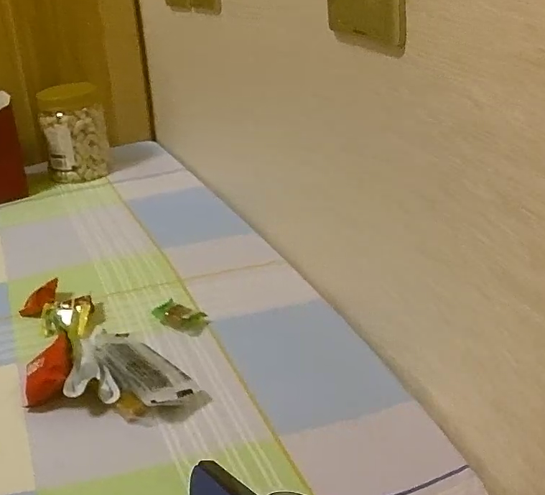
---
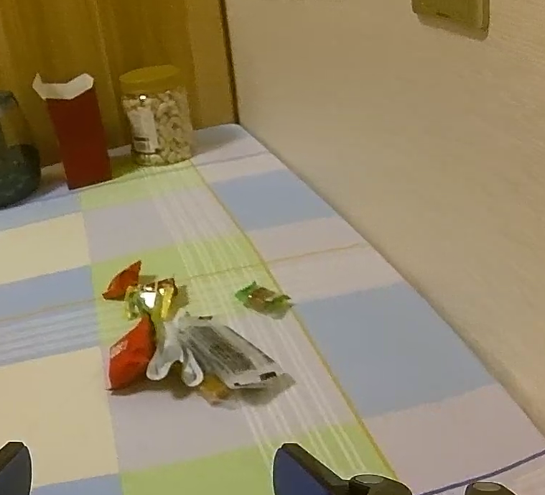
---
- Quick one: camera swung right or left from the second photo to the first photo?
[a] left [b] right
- b
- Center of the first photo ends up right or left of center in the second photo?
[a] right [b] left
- a
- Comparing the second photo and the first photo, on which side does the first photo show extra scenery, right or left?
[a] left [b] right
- b
